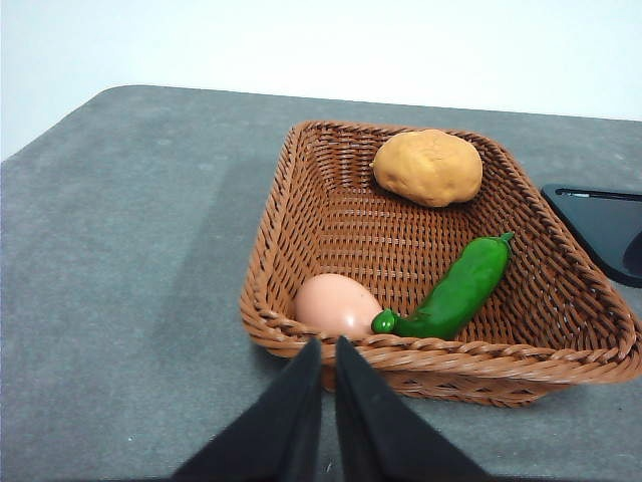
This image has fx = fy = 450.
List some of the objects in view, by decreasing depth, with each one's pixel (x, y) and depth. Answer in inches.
green pepper: [468, 282]; 11.0 in
brown wicker basket: [555, 321]; 10.4 in
pink egg: [332, 303]; 9.5 in

